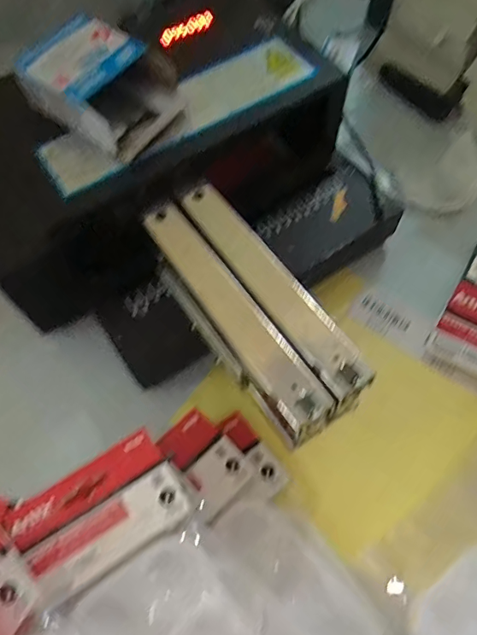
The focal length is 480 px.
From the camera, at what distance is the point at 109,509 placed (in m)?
0.295

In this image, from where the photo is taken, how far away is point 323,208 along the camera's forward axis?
400 mm

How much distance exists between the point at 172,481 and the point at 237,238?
161 mm

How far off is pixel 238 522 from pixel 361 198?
0.884 feet

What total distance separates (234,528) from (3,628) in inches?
5.44

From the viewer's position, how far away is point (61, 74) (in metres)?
0.320

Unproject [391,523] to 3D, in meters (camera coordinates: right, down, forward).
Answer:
(0.106, 0.143, 0.333)

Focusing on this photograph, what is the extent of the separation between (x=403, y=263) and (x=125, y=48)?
30.7 cm

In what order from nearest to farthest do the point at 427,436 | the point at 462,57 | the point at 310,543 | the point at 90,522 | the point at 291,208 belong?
the point at 90,522 < the point at 310,543 < the point at 427,436 < the point at 291,208 < the point at 462,57

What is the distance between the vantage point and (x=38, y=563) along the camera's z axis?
10.91 inches

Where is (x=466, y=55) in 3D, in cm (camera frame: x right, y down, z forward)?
(21.3, -24.6, 44.9)

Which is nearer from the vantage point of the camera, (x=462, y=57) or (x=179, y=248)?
(x=179, y=248)

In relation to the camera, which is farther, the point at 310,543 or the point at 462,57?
the point at 462,57

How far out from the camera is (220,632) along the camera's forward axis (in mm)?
262

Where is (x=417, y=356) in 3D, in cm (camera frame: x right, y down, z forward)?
(14.5, 3.1, 38.7)

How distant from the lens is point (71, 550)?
28.1cm

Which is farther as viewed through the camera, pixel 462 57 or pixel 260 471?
pixel 462 57

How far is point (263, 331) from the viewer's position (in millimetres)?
284

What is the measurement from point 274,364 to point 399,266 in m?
0.255

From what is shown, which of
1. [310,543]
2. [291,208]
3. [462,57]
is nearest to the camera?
[310,543]

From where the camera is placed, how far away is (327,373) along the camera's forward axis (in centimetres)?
26.7

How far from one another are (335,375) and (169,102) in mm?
226

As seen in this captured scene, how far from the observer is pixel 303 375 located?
0.267 m
